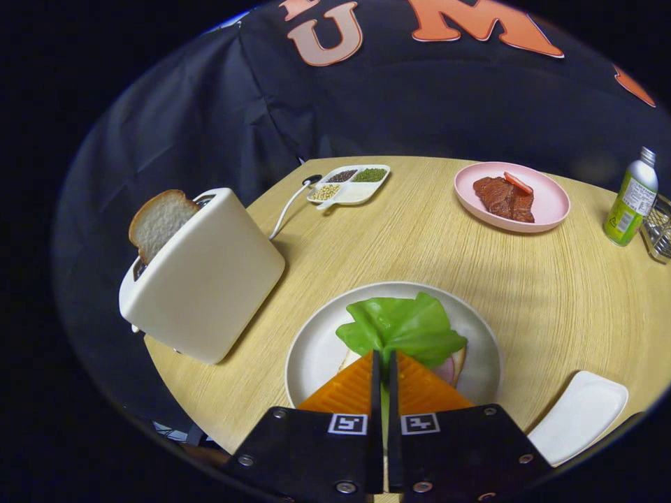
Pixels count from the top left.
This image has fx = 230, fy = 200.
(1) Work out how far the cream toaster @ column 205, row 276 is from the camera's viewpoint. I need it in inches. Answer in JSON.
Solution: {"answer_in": 8.7}
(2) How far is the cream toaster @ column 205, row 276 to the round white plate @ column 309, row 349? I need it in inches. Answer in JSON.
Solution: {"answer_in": 5.6}
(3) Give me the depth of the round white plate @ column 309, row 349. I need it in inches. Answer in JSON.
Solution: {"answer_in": 8.5}
